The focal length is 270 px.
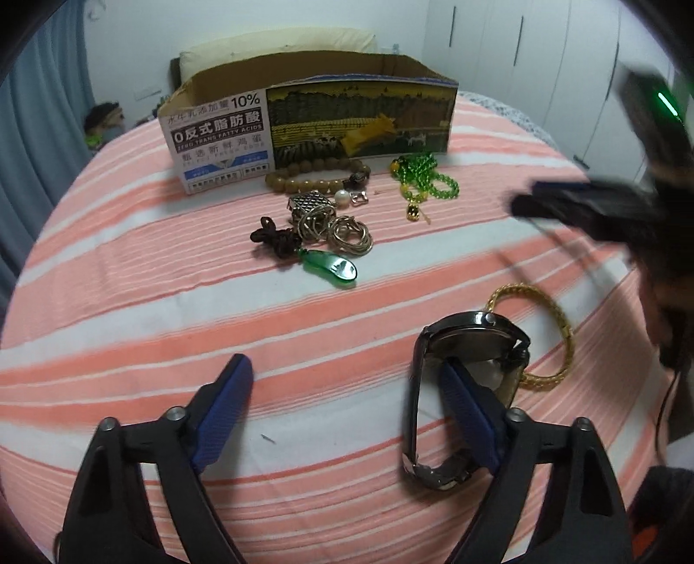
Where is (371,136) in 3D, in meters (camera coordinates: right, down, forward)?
(0.025, -0.139, 0.219)

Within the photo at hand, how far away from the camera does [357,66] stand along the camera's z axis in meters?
0.297

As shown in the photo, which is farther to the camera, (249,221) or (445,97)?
(445,97)

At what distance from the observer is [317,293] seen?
143 mm

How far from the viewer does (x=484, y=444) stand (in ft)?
0.210

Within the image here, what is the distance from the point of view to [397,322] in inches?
5.27

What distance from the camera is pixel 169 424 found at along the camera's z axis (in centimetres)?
6.2

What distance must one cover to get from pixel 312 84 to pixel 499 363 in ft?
0.743

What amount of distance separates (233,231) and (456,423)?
177mm

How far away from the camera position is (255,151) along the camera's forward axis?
19.7 cm

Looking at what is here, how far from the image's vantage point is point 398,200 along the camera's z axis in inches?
7.71

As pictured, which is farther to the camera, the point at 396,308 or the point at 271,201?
the point at 271,201

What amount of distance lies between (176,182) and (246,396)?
228mm

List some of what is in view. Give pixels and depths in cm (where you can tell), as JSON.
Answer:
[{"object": "small silver clasp", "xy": [358, 199], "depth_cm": 19.3}, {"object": "dark metal wristwatch", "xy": [468, 342], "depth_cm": 10.1}, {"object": "gold braided bracelet", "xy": [559, 316]}, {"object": "green pendant", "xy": [333, 266], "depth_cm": 15.0}, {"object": "green bead necklace", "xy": [427, 176]}, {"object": "open cardboard box", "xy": [312, 126], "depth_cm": 19.5}]

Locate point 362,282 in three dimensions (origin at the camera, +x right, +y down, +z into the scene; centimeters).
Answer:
(1.0, -0.2, 14.8)

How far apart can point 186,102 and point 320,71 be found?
19.1 cm

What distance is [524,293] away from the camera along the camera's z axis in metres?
0.145

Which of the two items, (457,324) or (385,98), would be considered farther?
(385,98)
